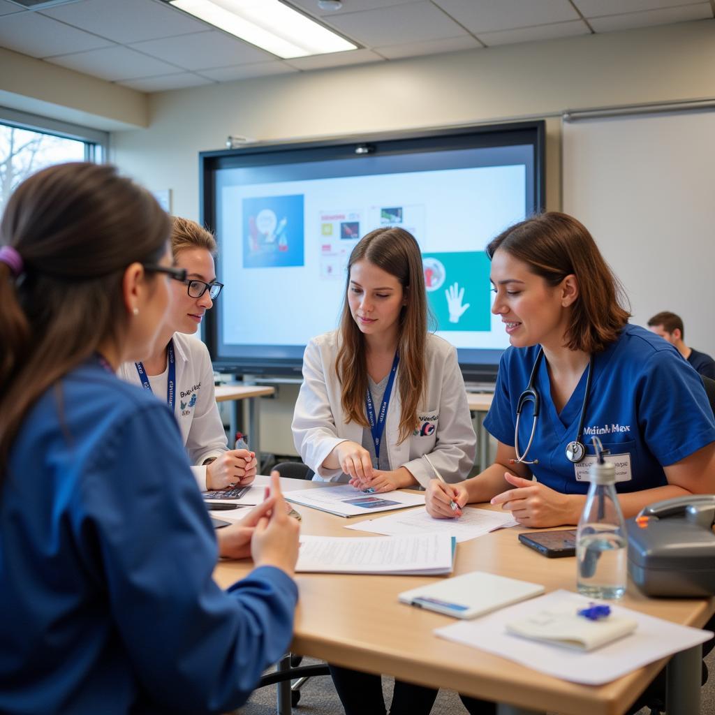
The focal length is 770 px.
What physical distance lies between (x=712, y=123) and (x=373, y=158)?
2.04 meters

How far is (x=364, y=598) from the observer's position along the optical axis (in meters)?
1.16

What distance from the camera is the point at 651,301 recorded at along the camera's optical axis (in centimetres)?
454

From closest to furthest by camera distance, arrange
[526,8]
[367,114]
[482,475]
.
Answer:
[482,475] → [526,8] → [367,114]

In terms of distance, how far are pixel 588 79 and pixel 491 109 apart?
591mm

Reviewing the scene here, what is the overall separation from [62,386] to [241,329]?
15.9 ft

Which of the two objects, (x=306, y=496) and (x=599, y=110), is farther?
(x=599, y=110)

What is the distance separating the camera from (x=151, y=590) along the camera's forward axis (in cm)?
75

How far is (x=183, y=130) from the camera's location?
585 centimetres

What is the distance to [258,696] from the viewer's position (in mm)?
2566

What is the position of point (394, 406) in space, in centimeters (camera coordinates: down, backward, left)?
(14, -224, -11)

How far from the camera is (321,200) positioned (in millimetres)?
5293

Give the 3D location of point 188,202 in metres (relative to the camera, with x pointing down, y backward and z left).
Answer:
(-1.17, -5.85, 1.28)

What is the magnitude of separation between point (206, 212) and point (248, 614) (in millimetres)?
4972

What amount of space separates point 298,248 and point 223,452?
3395 mm

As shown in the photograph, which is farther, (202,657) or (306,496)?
(306,496)

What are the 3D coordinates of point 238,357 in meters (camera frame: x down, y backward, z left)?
(0.00, -5.63, 0.87)

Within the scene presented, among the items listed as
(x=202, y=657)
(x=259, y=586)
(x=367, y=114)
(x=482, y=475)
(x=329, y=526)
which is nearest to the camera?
(x=202, y=657)

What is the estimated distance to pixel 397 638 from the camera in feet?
3.27

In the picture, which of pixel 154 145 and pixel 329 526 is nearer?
pixel 329 526

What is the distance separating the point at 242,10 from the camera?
432 centimetres

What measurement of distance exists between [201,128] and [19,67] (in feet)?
4.24

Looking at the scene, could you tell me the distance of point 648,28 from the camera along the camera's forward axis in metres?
4.45
